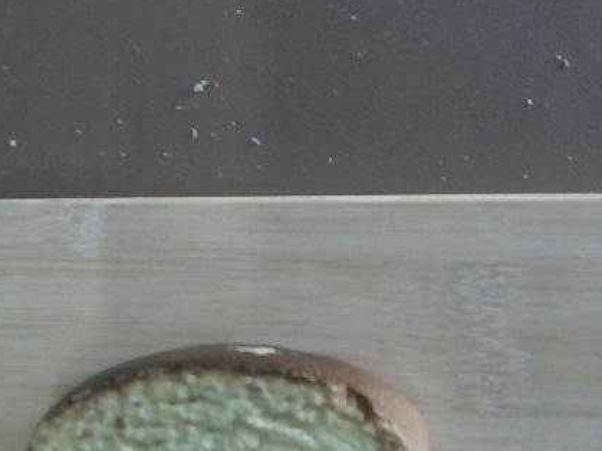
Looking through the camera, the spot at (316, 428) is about 15.4cm away.
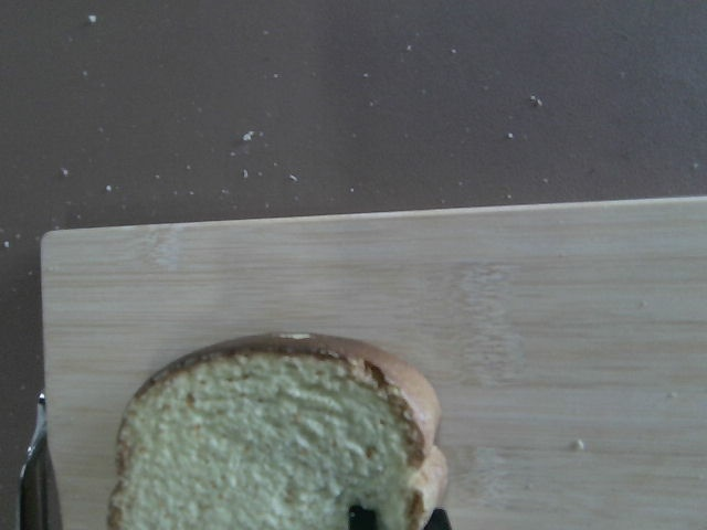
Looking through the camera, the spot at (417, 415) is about 14.3cm away.
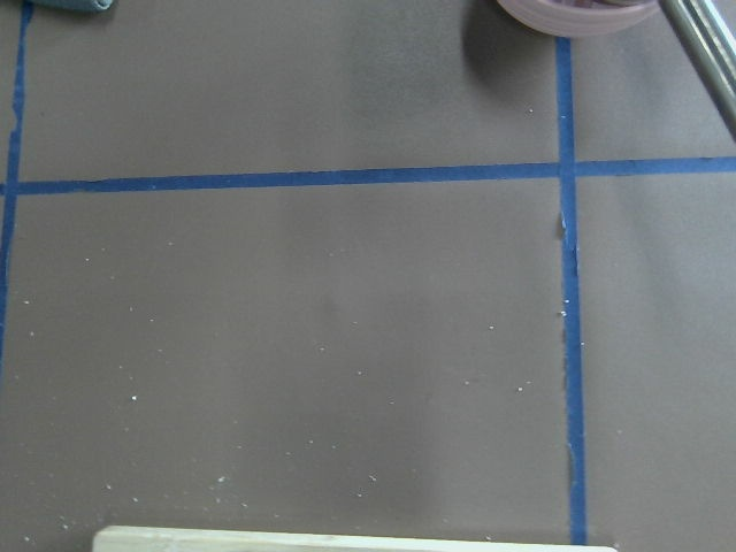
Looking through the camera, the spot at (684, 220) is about 34.3cm away.
